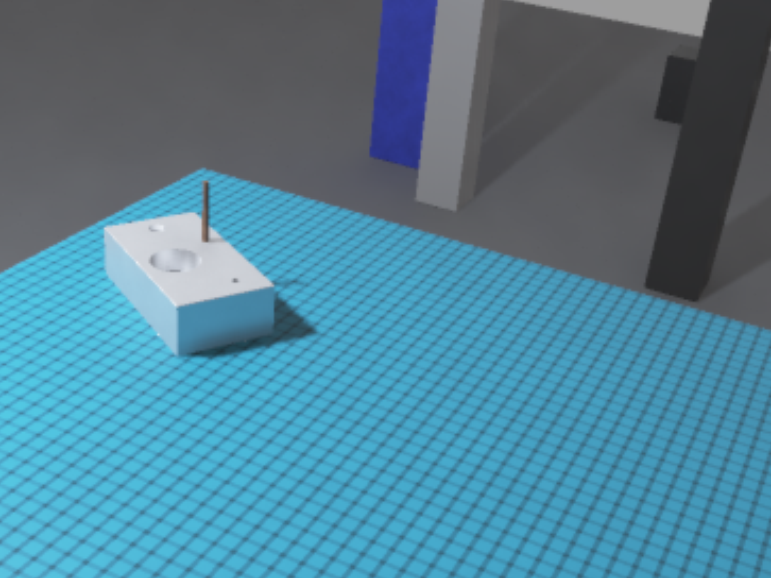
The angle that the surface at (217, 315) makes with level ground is 90 degrees.
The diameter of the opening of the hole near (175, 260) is 4.0cm.
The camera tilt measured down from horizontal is 28 degrees.
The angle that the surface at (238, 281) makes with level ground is 1 degree.
